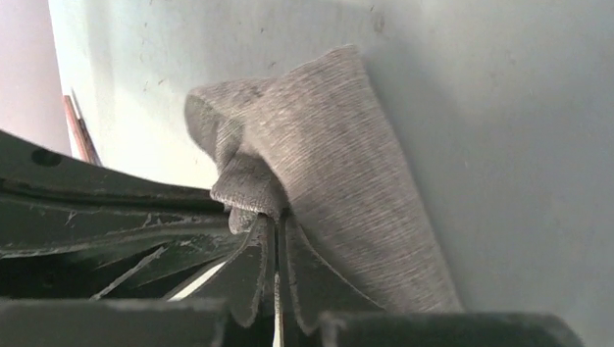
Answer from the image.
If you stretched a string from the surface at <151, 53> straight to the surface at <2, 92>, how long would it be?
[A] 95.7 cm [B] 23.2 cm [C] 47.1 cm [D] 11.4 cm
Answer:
C
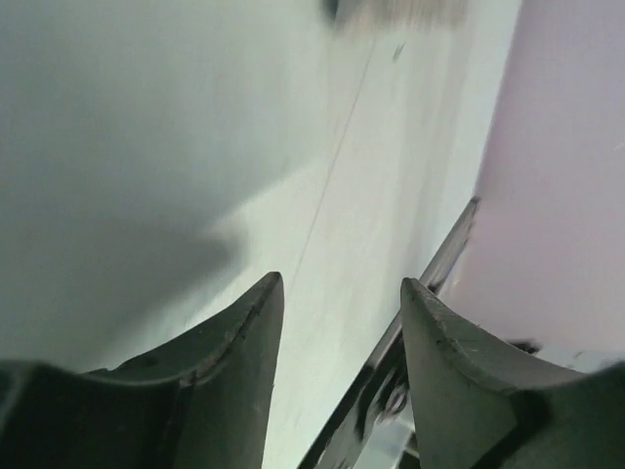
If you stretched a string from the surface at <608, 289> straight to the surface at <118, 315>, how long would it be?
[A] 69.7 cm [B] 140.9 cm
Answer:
A
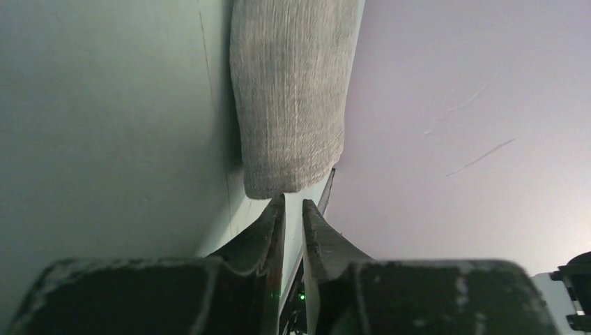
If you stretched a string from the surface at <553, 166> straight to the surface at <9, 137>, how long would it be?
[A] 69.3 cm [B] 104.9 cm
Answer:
A
